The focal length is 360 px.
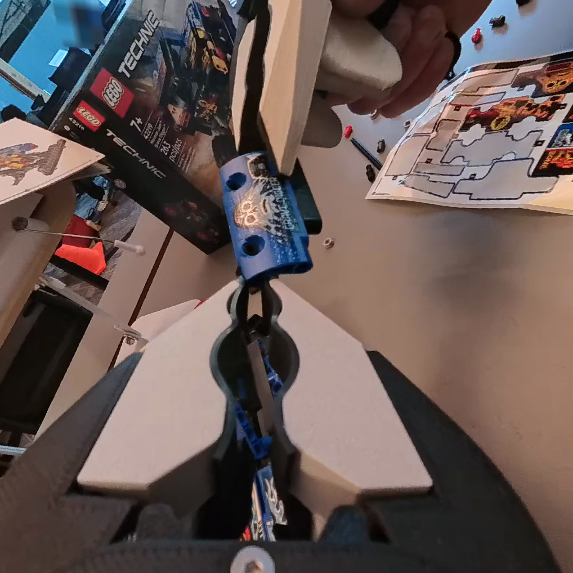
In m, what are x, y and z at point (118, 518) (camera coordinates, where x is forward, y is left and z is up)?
(0.053, 0.027, -0.038)

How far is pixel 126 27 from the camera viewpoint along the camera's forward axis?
325 mm

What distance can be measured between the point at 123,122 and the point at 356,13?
0.21m

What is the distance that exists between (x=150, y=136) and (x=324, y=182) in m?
0.16

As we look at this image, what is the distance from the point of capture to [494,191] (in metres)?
0.23

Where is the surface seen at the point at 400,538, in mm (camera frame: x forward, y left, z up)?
(54, -18, -39)

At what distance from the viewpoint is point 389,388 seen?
0.08 meters

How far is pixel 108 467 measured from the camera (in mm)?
61

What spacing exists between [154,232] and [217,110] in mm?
270

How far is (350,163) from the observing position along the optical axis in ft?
1.12

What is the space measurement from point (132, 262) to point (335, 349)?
578 millimetres

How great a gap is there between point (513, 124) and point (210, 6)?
0.35 meters

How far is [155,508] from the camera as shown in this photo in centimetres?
5.5

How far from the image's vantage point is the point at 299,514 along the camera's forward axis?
0.471ft

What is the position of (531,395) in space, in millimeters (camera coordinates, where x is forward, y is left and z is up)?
(170, -110, -50)

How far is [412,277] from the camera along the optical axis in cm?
24.1

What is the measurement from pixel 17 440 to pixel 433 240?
3.28 meters

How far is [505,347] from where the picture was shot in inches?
7.35
